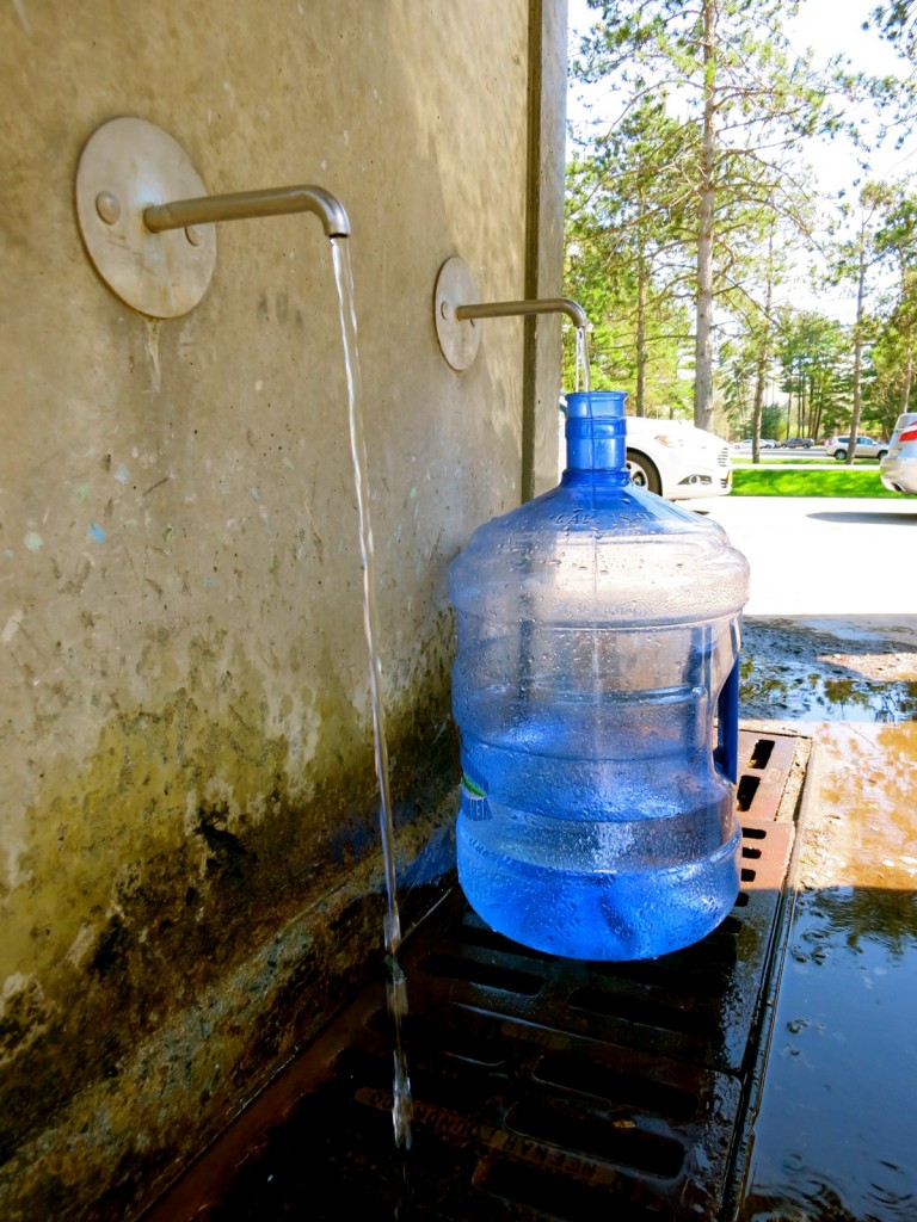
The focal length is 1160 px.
[INFO] the plastic water jug @ (601,709) length: 0.524 m
[INFO] range to the plastic water jug @ (601,709): 1.111 m
[INFO] farthest of the jug handle and the stream of flowing water @ (374,683): the jug handle
